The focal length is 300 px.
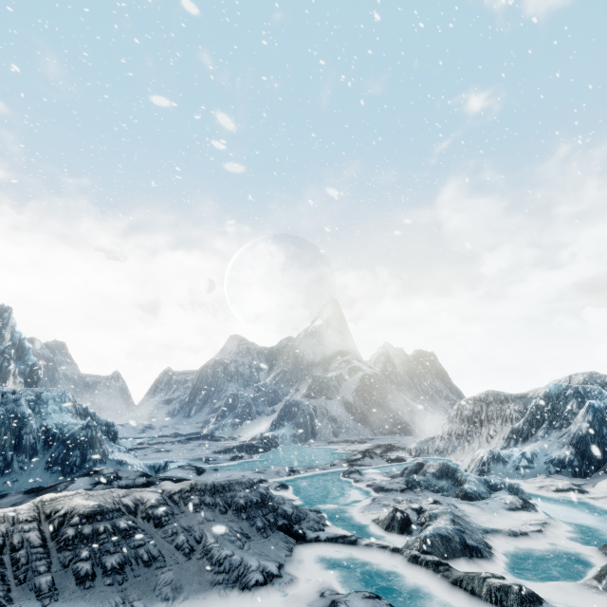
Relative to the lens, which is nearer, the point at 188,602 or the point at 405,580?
the point at 188,602

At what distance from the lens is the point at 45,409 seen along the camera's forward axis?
18.1 metres

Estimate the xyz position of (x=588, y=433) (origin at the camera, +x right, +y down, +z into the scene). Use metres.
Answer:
(15.60, 7.14, 16.61)

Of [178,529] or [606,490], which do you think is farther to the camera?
[606,490]

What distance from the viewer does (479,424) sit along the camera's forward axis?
2527 centimetres

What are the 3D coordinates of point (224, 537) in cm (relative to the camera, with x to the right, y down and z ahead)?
(-198, 586, 760)

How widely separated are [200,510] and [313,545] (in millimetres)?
3249

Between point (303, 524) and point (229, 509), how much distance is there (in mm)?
2256

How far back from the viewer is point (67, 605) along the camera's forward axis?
534 cm

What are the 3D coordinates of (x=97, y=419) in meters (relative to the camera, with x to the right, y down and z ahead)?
(-14.68, 8.27, 21.59)

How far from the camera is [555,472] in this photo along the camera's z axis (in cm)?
1586

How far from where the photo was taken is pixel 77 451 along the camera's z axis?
53.7 ft

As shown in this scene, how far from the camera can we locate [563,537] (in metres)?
8.67

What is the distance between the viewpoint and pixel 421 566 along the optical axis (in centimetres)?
691

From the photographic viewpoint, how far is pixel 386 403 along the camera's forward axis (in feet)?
159

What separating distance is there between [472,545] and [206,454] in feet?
83.6

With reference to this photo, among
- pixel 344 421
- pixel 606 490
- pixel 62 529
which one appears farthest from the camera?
pixel 344 421

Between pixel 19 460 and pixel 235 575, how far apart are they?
50.8 feet

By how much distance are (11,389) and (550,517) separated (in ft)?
86.2

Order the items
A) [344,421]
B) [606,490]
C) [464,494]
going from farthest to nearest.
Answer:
[344,421]
[606,490]
[464,494]

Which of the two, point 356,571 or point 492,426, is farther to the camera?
point 492,426

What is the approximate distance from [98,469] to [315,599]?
43.3ft

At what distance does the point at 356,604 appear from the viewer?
5.13 metres
